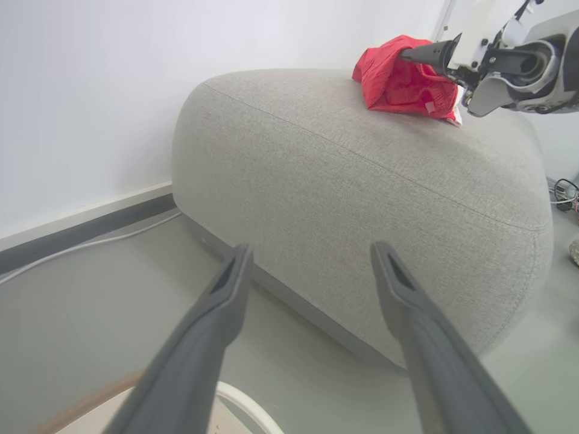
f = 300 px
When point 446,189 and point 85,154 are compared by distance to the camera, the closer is point 446,189.
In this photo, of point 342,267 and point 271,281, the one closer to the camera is point 342,267.
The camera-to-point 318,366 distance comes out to 47.4cm.
